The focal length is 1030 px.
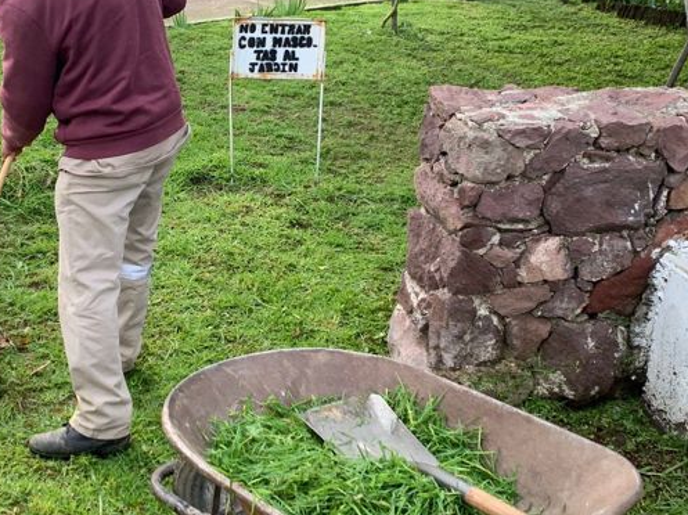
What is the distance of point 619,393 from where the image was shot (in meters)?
4.20

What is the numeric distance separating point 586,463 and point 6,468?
1.87 metres

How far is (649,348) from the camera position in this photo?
161 inches

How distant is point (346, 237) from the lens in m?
5.39

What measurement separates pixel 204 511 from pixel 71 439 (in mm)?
663

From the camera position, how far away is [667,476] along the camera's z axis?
3709 millimetres

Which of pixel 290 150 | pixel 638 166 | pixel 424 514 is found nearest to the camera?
pixel 424 514

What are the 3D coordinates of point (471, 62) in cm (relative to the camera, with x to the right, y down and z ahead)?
(109, -169, 911)

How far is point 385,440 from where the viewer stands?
290cm

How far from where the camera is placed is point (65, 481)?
3.35 meters

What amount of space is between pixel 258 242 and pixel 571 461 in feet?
8.95

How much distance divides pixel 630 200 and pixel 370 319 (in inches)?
48.4

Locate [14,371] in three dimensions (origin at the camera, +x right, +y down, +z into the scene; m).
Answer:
(-1.29, 0.45, 3.94)

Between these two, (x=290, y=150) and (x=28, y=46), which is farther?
(x=290, y=150)

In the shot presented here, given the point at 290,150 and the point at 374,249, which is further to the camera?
the point at 290,150

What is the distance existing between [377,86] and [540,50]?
2.16 meters

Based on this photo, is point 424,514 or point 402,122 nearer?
point 424,514

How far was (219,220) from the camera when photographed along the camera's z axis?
5.48 meters

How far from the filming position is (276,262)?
5.04 meters

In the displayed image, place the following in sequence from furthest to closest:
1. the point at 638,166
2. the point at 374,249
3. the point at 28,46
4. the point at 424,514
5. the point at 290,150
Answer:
the point at 290,150
the point at 374,249
the point at 638,166
the point at 28,46
the point at 424,514

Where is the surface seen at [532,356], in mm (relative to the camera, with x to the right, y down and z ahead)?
(708, 375, 4052)

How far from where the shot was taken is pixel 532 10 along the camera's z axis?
11525mm

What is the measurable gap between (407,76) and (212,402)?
5885 millimetres
